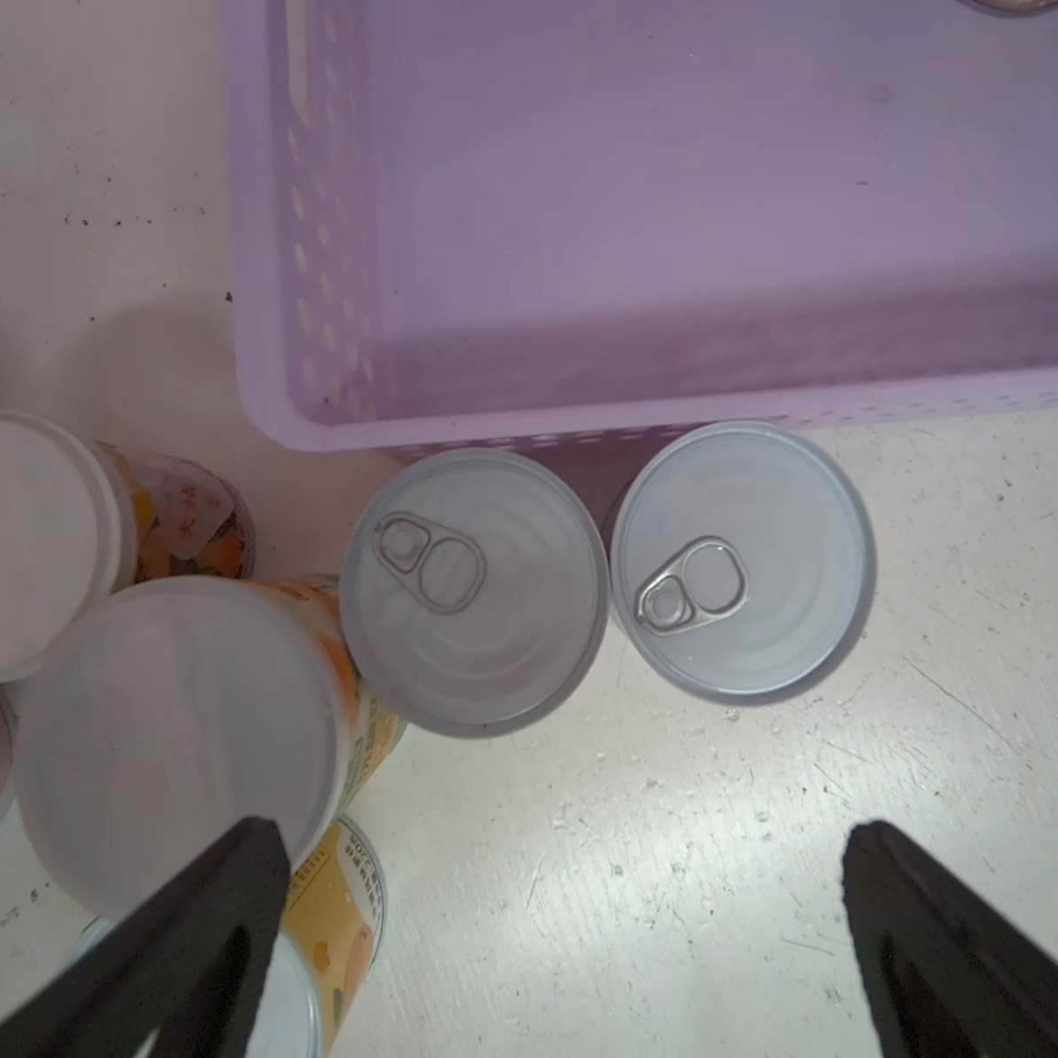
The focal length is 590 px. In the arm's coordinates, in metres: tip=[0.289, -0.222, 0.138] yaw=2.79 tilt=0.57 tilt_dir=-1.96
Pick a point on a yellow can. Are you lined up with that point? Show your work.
Yellow can: at (336, 914)
Spot straight below the gripper: (554, 702)
Error right in the picture ≈ -0.067 m
Error up in the picture ≈ -0.052 m
Picture right, in the arm's axes = (cos(yaw), sin(yaw)) = (cos(2.79), sin(2.79)) = (-0.939, 0.344)
Picture up, in the arm's axes = (-sin(yaw), cos(yaw)) = (-0.344, -0.939)
Move = error right * picture right + error up * picture up = -0.067 * (-0.939, 0.344) + (-0.052) * (-0.344, -0.939) = (0.081, 0.026) m
Goal = tip + move = (0.289, -0.222) + (0.081, 0.026) = (0.370, -0.196) m
Length of the move = sqrt(0.081^2 + 0.026^2) = 0.085 m
Lined up (within 0.02 m)? 0.085 >= 0.02, so no
